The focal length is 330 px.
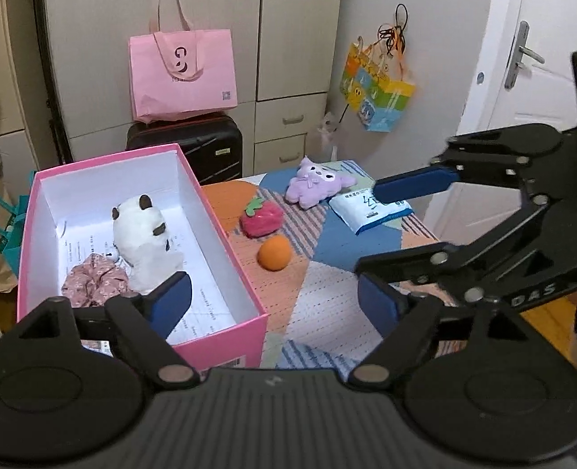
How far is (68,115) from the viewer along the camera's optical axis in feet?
2.715

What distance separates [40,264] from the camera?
0.288 meters

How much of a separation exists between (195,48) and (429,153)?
0.778 metres

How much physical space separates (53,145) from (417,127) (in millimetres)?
1351

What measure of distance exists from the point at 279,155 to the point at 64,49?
0.968 metres

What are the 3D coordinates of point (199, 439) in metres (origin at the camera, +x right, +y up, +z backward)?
(-0.013, -0.032, -0.043)

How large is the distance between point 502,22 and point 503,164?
814mm

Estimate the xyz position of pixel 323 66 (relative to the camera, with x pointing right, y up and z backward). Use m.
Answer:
(0.148, 0.671, -1.215)

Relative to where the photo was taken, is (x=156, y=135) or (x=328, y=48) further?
(x=328, y=48)

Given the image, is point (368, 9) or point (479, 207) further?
point (479, 207)

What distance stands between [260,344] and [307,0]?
3.834 feet

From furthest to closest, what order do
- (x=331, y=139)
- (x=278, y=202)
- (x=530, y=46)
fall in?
(x=331, y=139)
(x=530, y=46)
(x=278, y=202)

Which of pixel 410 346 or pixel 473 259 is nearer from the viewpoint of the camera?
pixel 410 346

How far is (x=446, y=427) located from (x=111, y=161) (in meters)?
0.438

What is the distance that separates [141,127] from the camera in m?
0.919

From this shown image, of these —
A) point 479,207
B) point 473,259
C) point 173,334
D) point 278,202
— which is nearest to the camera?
point 473,259

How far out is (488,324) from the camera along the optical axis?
0.079m

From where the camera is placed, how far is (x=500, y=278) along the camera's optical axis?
11.4 centimetres

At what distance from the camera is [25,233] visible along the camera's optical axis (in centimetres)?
26.1

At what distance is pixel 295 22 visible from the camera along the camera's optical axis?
102.1cm

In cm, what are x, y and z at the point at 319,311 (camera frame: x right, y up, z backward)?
(3.7, -9.0, -38.2)

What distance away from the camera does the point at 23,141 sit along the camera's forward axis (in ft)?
2.844

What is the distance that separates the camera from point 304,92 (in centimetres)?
125.8
